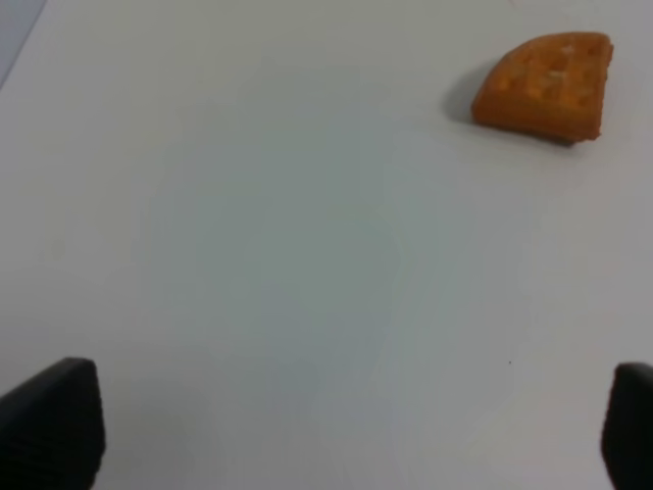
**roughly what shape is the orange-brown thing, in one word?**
wedge

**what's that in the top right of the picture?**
it looks like a piece of waffle or a toy version of one.

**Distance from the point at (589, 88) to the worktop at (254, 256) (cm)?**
About 25.2 cm

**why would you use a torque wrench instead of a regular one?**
it lets you tighten a bolt to a set torque so you don't over- or under-tighten it.

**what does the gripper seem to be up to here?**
probably reaching for an item

